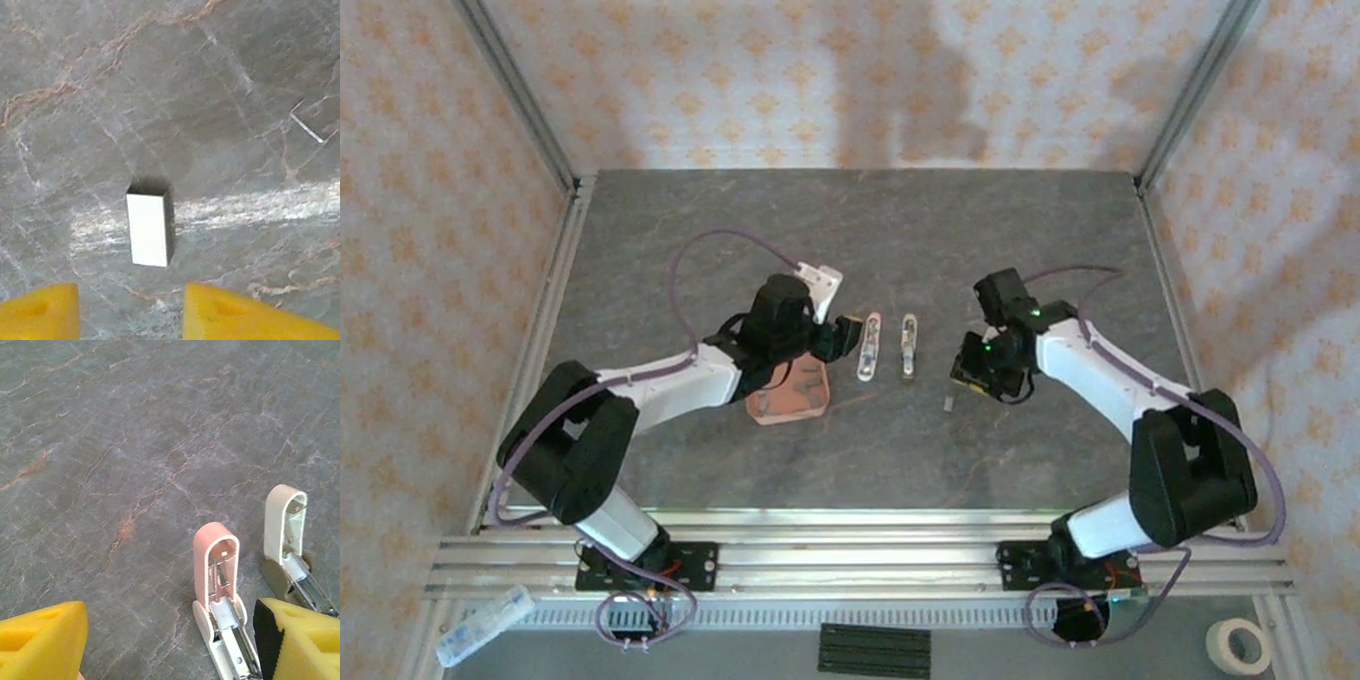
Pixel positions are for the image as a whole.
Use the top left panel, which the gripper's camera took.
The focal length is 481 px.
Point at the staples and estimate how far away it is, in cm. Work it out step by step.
Pixel: (150, 229)
Edges: (129, 226), (173, 226)
Apparent size = 173 − 129 = 44 px
True size ≈ 1.4 cm
Distance from the camera = focal length × true size / apparent size = 481 × 1.4 / 44 = 15.3 cm
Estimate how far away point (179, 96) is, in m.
0.139
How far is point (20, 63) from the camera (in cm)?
15.2
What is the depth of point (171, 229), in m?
0.155
